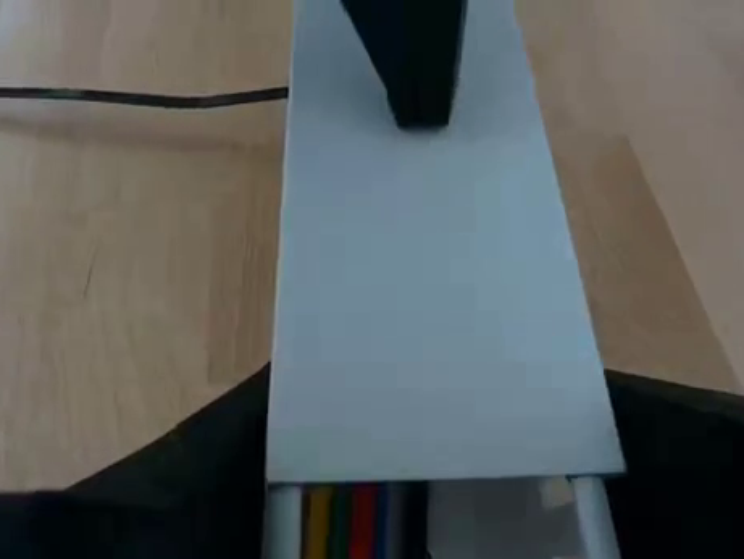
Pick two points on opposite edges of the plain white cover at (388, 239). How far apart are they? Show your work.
True size: about 5.0 cm
Endpoints: (282, 241), (569, 236)
Size in the image = sqrt((569 - 282)^2 + (241 - 236)^2) = 287 px
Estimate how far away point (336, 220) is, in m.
0.09
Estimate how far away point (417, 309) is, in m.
0.09
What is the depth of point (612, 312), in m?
0.13
